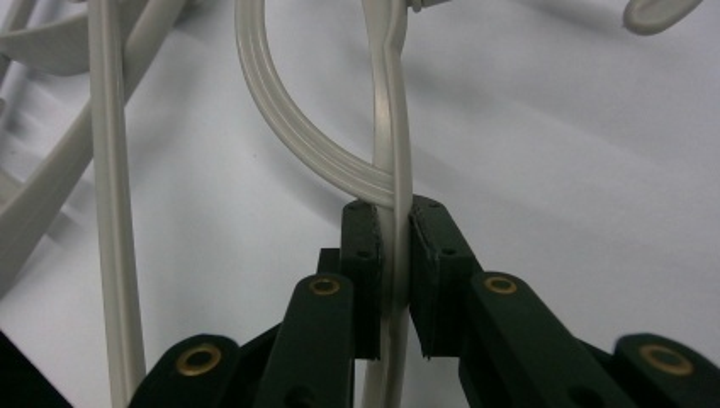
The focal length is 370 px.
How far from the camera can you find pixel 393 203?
0.09 metres

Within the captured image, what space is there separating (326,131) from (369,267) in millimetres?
78

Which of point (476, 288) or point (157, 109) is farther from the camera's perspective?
point (157, 109)

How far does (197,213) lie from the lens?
139mm

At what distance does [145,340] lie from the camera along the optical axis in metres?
0.13

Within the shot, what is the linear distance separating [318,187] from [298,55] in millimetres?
58

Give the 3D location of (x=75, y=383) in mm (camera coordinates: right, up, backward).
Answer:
(-100, -64, -130)

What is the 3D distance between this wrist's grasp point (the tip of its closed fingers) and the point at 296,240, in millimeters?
37

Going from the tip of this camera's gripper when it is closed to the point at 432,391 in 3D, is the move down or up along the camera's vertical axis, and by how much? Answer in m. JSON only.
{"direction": "down", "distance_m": 0.046}

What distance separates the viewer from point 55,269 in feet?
0.47

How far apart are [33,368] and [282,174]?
0.382ft

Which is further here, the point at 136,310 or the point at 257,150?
the point at 257,150

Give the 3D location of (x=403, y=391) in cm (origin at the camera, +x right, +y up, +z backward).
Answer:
(1.2, -5.3, -10.4)

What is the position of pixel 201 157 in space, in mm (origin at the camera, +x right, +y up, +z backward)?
(-62, 18, -145)

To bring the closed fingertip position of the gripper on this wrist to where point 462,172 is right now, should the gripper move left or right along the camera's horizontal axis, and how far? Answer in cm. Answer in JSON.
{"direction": "right", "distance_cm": 2.7}

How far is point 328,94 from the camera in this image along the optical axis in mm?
143

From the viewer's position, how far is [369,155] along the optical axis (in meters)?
0.13

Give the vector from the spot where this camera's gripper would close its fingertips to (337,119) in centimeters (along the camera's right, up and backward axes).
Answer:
(-1.7, 3.8, -2.8)

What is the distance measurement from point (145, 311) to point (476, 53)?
0.15 m

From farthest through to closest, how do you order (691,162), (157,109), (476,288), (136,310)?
(157,109)
(691,162)
(136,310)
(476,288)

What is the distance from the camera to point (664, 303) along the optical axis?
0.352 feet

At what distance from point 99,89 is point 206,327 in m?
0.08

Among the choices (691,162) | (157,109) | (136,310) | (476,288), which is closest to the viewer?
(476,288)

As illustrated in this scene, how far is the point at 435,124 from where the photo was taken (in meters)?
0.13

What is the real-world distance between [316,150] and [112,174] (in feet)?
0.18

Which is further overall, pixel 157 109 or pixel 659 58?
pixel 157 109

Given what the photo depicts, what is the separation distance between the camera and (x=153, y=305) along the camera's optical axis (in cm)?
13.3
